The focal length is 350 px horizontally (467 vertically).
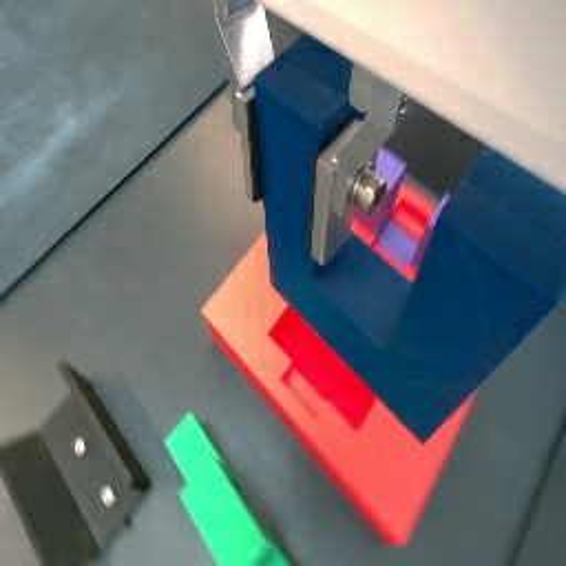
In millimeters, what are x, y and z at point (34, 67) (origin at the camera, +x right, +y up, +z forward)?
(-298, 199, 420)

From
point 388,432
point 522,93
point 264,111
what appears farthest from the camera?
point 388,432

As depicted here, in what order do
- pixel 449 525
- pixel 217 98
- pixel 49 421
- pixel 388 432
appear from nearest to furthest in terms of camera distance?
pixel 388 432, pixel 449 525, pixel 49 421, pixel 217 98

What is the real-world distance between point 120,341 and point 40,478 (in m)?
0.121

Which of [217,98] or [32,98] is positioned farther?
[217,98]

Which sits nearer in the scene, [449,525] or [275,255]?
[275,255]

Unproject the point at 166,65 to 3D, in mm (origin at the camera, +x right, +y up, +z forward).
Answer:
(-157, 234, 491)

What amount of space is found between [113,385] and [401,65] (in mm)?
384

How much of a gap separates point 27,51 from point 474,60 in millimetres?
524

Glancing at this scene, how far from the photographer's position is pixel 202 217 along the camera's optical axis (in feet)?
1.467

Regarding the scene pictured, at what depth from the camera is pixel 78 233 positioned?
0.450 metres

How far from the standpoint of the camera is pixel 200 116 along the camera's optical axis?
514 millimetres

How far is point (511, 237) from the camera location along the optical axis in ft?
0.281

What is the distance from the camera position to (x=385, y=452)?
0.937ft

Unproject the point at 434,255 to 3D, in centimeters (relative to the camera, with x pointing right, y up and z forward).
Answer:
(4.6, 0.6, 10.0)

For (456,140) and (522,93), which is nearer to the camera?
(522,93)

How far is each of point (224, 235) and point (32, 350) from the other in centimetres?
24.3

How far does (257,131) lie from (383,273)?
0.247 feet

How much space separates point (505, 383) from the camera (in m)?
0.354

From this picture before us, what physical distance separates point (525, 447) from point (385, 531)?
0.165 meters

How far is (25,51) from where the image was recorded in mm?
416

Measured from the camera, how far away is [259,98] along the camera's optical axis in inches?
4.75

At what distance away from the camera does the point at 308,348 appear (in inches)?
14.11
